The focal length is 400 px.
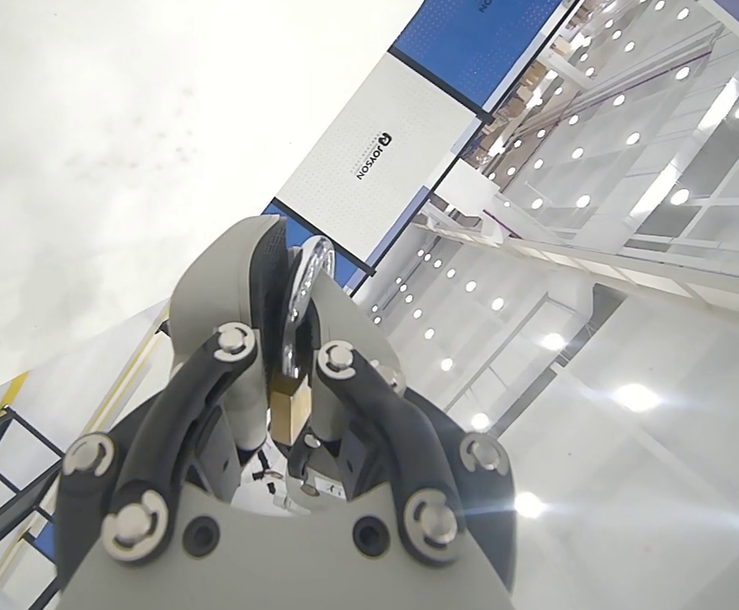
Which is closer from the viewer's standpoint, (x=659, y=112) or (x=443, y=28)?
(x=443, y=28)

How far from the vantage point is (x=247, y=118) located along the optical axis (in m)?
0.32

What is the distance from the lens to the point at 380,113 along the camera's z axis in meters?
2.97

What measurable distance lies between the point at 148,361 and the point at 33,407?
1665 millimetres

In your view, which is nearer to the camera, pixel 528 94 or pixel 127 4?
pixel 127 4

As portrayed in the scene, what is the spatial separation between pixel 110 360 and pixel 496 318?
952.0cm

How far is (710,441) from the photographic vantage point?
7168 mm

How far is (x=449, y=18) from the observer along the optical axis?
2.78m

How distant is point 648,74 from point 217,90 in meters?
12.29

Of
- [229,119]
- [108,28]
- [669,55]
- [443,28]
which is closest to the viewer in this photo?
[108,28]

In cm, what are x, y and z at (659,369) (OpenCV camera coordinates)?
(525.1, 116.2, 819.9)

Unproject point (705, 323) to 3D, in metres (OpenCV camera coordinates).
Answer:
(5.800, 0.315, 7.743)

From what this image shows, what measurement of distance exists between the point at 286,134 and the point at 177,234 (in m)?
0.19

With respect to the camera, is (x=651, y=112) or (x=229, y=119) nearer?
(x=229, y=119)

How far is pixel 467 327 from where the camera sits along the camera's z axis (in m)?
11.34

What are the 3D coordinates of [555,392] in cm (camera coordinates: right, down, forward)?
(395.9, 186.1, 960.2)

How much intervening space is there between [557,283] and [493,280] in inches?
61.31

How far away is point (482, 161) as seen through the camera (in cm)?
1177.4

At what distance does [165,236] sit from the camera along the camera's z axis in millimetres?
351

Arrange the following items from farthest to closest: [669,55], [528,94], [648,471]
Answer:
[528,94], [669,55], [648,471]

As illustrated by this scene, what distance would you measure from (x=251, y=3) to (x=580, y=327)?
1058.1 cm

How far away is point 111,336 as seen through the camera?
2.62 m

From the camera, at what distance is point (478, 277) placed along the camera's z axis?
1153.1 cm
